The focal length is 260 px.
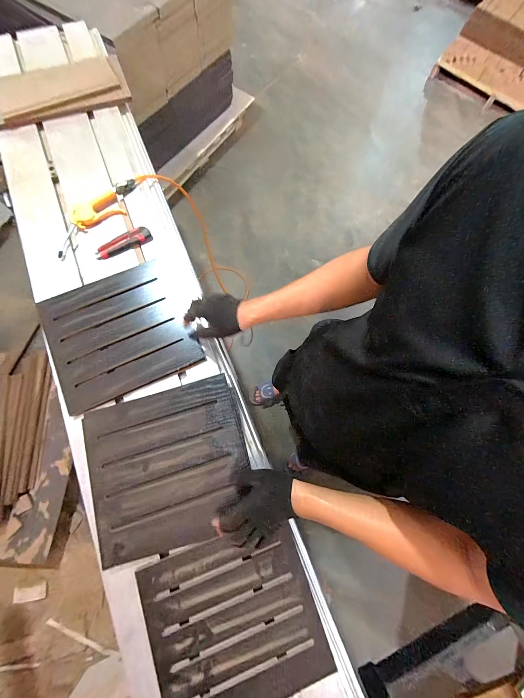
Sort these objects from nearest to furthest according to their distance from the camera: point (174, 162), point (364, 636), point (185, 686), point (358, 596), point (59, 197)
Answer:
point (185, 686), point (59, 197), point (364, 636), point (358, 596), point (174, 162)

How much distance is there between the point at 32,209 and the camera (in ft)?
2.381

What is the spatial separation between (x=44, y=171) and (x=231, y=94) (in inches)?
65.19

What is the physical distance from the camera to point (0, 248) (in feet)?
5.138

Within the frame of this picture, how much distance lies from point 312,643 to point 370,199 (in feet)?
7.289

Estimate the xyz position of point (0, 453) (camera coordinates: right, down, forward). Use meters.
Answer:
(-1.211, 0.482, 1.200)

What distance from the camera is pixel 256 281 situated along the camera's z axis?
67.84 inches

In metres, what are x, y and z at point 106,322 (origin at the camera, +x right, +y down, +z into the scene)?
(-0.379, -0.064, 0.631)

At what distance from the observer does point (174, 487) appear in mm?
532

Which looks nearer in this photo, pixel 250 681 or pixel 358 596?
pixel 250 681

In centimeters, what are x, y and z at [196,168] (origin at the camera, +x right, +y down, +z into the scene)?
(-45.1, -123.9, 177.3)

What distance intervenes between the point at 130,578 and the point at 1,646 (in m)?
1.408

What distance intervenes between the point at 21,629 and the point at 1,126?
1994 millimetres

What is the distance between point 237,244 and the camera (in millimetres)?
1727

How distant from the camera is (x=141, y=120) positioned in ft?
4.619

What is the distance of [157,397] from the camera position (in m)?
0.579

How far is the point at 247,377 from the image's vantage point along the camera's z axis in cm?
151.5

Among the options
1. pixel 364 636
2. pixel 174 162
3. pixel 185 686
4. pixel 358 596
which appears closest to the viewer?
pixel 185 686

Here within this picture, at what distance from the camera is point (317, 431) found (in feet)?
1.722

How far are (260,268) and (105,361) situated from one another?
1317 mm

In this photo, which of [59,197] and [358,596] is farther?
[358,596]

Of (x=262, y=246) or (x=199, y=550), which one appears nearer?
(x=199, y=550)

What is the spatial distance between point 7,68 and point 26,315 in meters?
1.001
